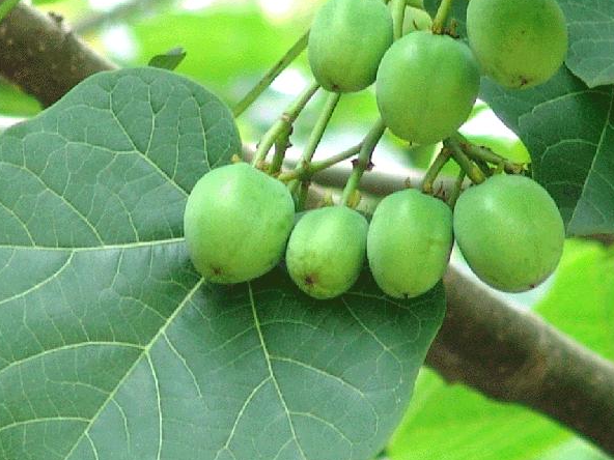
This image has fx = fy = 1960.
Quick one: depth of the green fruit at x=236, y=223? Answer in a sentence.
The distance between the lens and the green fruit at x=236, y=223 is 18.5 inches.

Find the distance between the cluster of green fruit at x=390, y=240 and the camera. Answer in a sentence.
The camera is separated from the cluster of green fruit at x=390, y=240 by 18.5 inches.

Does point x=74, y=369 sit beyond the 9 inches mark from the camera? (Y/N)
Y

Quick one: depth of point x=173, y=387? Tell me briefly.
The camera sees point x=173, y=387 at a depth of 19.6 inches.

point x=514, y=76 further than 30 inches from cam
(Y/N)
N

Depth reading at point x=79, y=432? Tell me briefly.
The distance between the lens and point x=79, y=432 is 19.4 inches.

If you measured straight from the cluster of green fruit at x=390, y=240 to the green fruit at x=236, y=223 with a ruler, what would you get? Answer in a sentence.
The actual distance between the cluster of green fruit at x=390, y=240 and the green fruit at x=236, y=223 is close to 1.5 inches.

